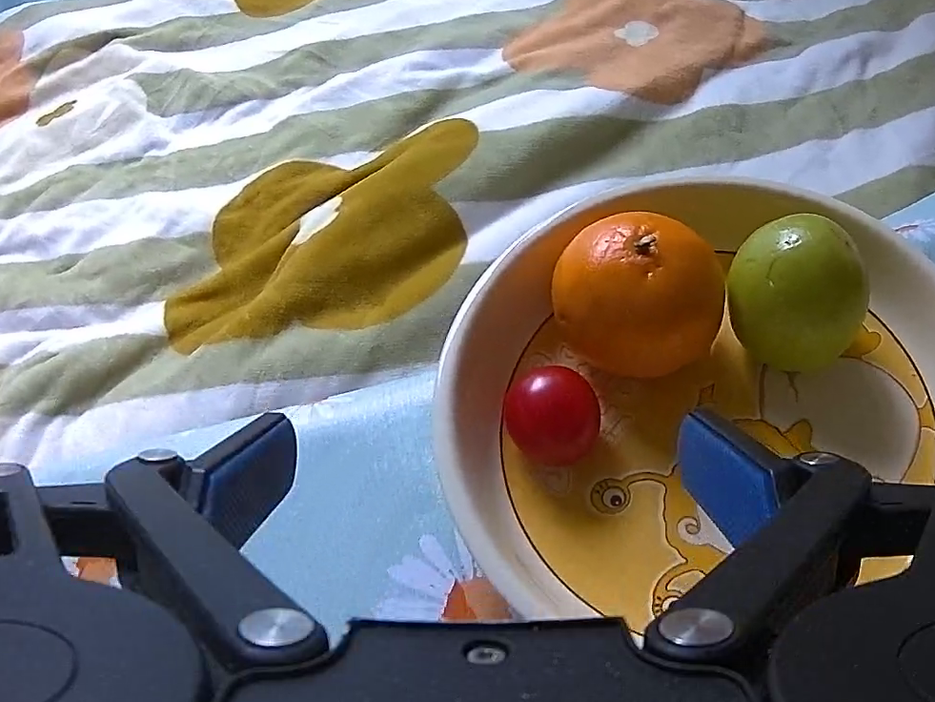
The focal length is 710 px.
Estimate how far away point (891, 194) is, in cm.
53.8
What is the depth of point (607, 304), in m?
0.229
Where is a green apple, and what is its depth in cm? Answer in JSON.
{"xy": [796, 286], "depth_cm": 22.2}
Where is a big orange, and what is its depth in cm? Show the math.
Position in the image: (638, 286)
Edges: (552, 295), (724, 295)
Size in the image = 724 - 552 = 172 px
Real size: about 6.0 cm
Distance from the camera = focal length * real size / size in the image = 710 * 6.0 / 172 = 24.8 cm
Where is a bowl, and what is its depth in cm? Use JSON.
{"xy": [611, 536], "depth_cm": 21.4}
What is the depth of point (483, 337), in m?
0.244
